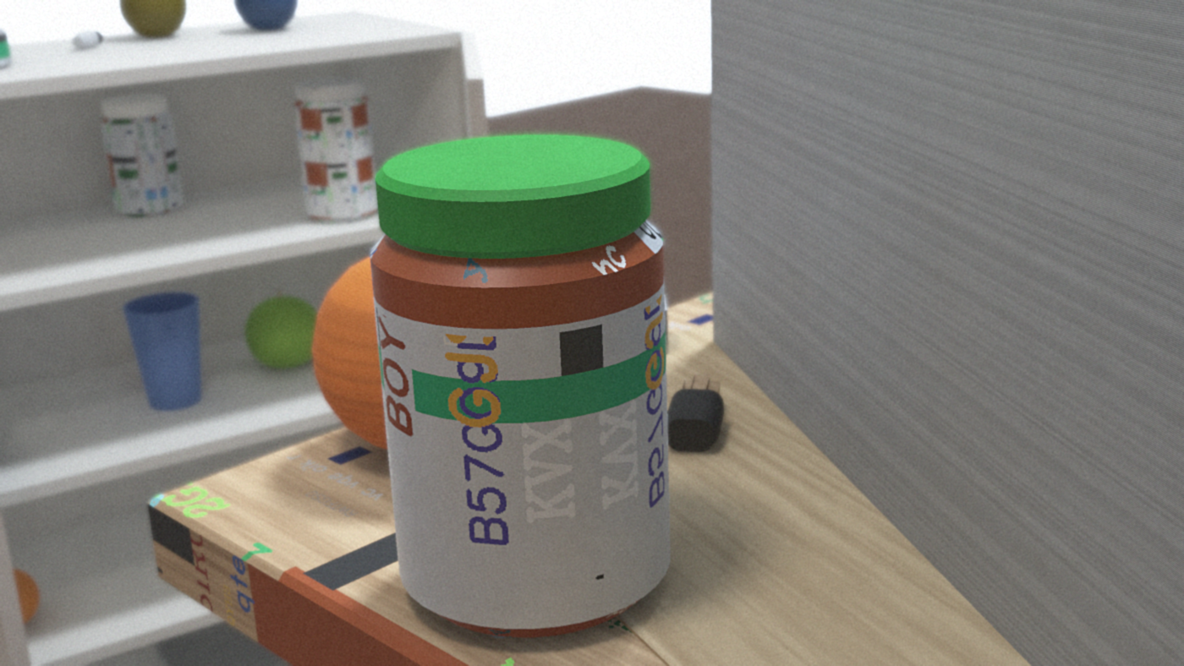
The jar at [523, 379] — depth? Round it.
In this image, the depth of the jar at [523, 379] is roughly 30 centimeters.
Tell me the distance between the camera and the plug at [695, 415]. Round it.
The plug at [695, 415] has a depth from the camera of 42 centimeters.
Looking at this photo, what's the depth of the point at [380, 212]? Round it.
In camera coordinates, the point at [380, 212] has a depth of 31 centimeters.
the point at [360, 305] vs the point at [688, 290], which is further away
Comparing how far the point at [360, 305] and the point at [688, 290] are from the camera, the farther is the point at [688, 290].
